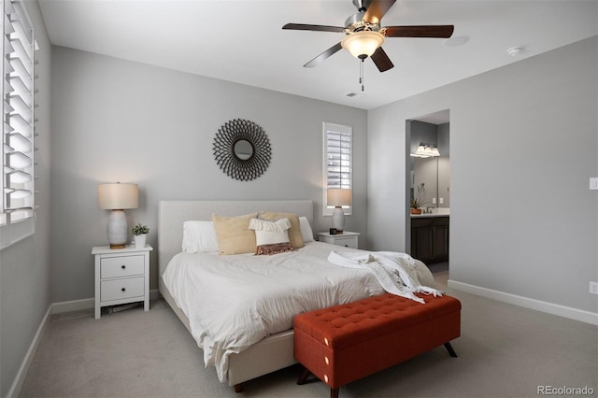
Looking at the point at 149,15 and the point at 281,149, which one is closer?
the point at 149,15

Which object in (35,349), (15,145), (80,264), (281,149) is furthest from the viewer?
(281,149)

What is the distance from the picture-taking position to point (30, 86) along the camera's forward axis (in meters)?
2.24

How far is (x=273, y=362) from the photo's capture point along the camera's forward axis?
81.0 inches

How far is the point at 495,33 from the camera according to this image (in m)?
3.02

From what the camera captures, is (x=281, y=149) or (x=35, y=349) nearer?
(x=35, y=349)

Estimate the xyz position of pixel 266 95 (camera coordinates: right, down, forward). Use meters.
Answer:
(-0.45, -1.45, 4.61)

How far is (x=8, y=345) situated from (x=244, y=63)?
10.5 feet

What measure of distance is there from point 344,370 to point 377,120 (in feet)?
14.7

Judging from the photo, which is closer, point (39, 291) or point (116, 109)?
point (39, 291)

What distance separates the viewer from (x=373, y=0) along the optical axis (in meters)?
2.08

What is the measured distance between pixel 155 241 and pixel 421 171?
16.3 feet

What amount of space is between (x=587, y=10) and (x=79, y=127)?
189 inches

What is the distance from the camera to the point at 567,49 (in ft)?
10.8

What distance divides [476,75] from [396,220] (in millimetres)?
2256

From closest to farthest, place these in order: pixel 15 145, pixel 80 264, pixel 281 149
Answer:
pixel 15 145
pixel 80 264
pixel 281 149

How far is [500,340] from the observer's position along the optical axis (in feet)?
9.06

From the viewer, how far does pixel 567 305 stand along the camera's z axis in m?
3.31

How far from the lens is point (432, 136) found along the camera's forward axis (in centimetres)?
648

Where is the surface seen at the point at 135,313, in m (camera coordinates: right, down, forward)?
(-1.67, 1.17, 3.36)

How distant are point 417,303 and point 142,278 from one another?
2673 mm

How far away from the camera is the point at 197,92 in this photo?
13.4 ft

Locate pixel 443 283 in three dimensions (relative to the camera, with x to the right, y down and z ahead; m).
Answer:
(2.01, 1.18, 4.58)
